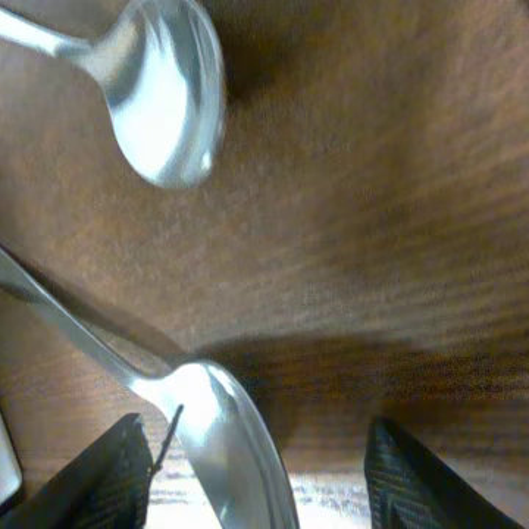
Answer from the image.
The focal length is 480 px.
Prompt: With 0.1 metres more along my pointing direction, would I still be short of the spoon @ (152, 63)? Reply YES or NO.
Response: NO

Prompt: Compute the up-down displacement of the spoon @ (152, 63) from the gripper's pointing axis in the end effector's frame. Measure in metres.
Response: up 0.067

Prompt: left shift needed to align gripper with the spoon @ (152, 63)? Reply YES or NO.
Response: YES

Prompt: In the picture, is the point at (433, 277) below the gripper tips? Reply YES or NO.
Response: NO

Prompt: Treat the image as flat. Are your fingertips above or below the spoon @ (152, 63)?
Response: below

